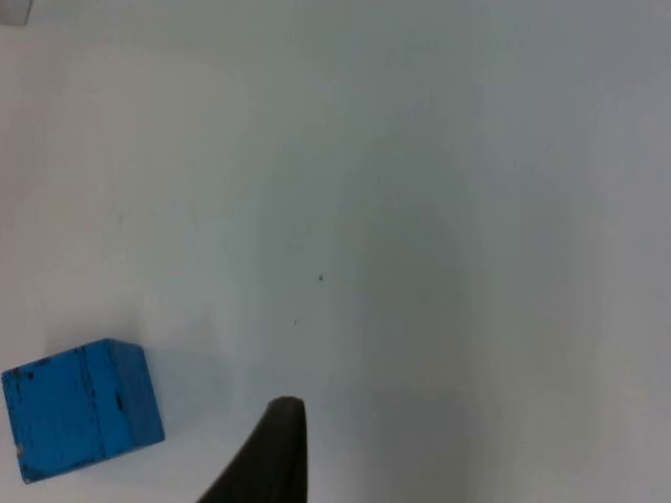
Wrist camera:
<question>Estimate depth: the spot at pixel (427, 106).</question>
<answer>358 mm.</answer>
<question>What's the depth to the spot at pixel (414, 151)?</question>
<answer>352 mm.</answer>
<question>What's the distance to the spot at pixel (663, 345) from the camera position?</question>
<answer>328 mm.</answer>
